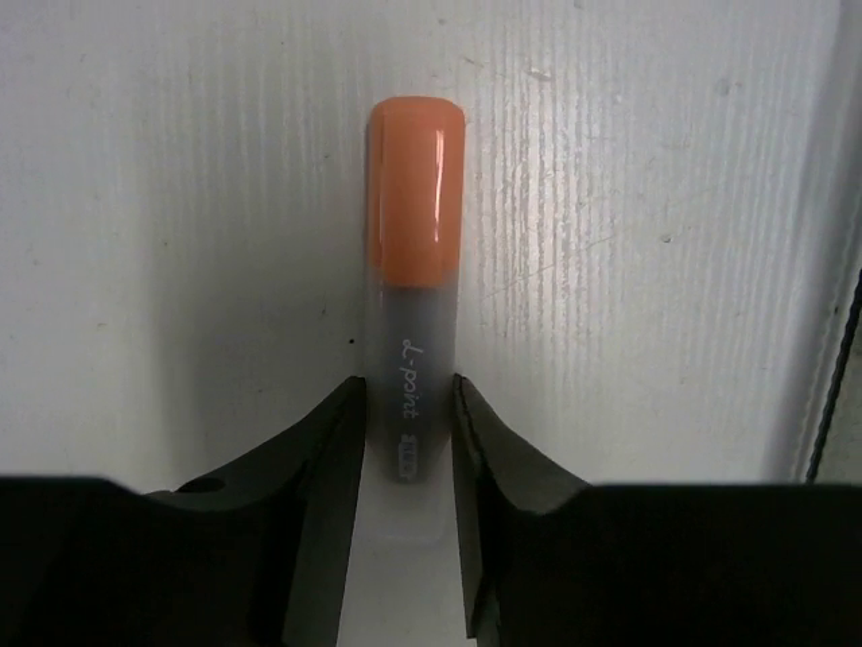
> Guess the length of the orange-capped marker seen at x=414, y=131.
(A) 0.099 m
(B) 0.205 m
(A)
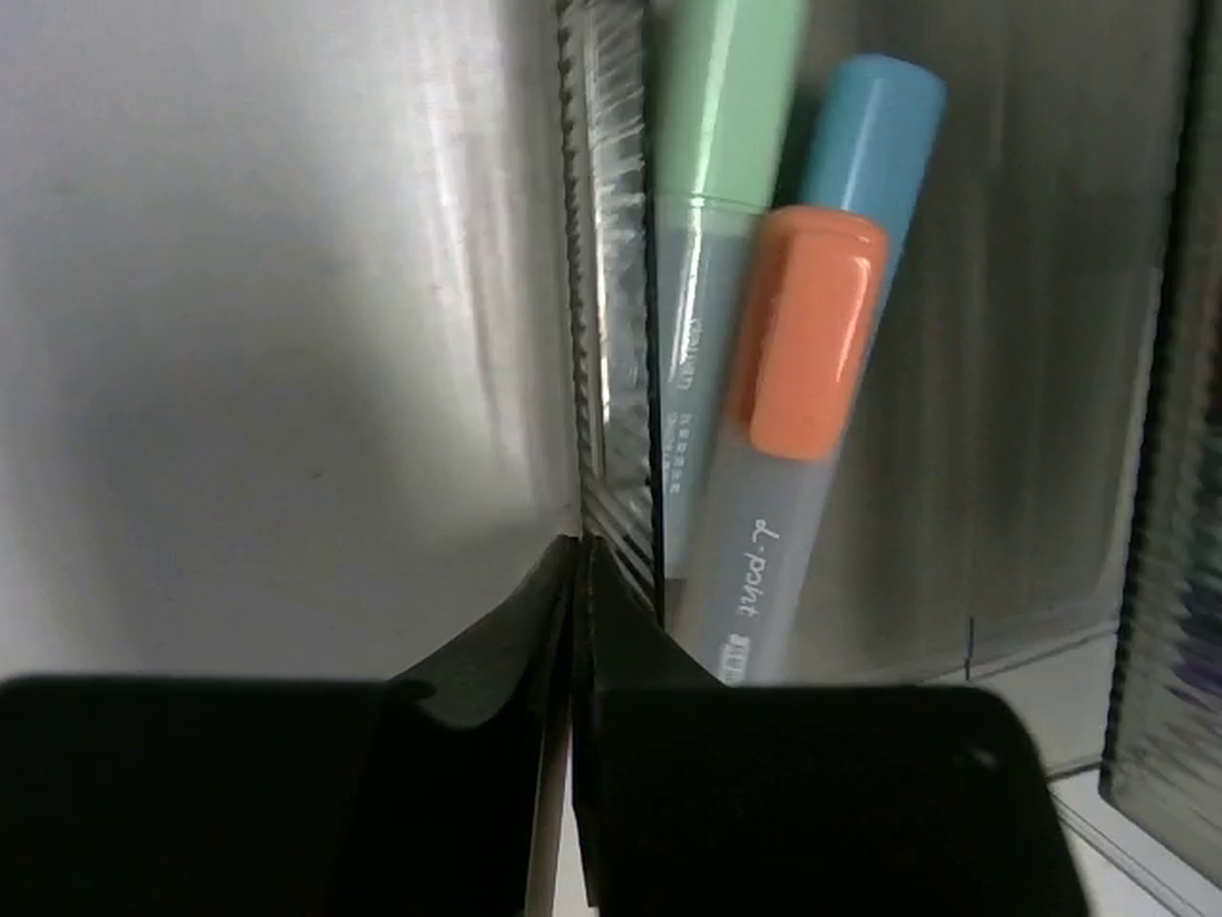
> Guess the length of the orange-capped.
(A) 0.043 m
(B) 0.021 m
(A)
